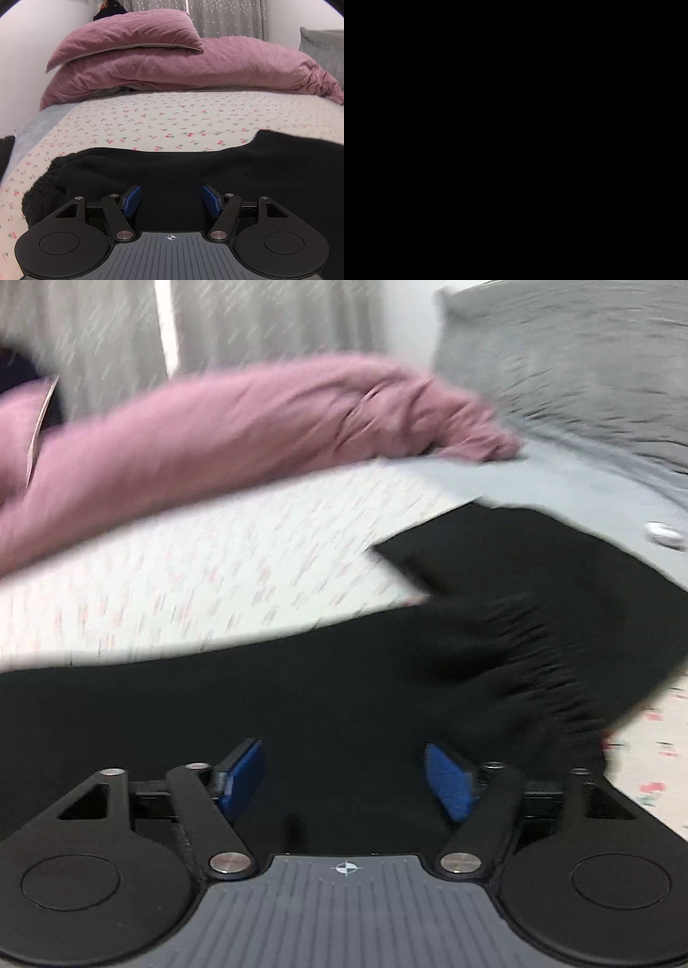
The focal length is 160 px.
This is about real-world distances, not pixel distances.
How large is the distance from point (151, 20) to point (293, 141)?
1.853 feet

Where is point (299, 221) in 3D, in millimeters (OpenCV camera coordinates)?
(67, 38, 58)

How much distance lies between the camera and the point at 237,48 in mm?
508

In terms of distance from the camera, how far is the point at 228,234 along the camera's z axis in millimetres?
60

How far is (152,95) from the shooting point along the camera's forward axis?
0.493 m

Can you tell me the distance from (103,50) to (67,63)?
196mm

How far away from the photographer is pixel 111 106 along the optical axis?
1.418ft

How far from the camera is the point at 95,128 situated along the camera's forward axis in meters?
0.333

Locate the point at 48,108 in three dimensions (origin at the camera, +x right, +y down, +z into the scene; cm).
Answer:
(-49.0, -15.8, 48.5)

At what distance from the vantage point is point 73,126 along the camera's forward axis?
0.351 metres

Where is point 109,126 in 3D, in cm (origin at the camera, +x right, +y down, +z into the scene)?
(-13.9, -4.7, 33.3)

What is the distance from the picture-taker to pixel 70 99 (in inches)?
20.14

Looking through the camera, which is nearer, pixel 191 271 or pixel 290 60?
pixel 191 271

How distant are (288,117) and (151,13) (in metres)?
0.603

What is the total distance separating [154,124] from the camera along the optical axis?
1.089 feet

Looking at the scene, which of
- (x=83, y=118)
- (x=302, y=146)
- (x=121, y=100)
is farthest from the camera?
(x=121, y=100)

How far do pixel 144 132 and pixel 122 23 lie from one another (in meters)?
0.460

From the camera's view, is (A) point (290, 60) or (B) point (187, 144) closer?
(B) point (187, 144)

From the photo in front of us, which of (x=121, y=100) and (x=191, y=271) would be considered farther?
(x=121, y=100)

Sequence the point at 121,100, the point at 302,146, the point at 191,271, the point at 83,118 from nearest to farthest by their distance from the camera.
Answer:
the point at 191,271 < the point at 302,146 < the point at 83,118 < the point at 121,100

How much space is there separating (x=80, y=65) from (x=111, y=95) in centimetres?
18.6

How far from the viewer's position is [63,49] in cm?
41.6

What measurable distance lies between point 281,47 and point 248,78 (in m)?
0.359
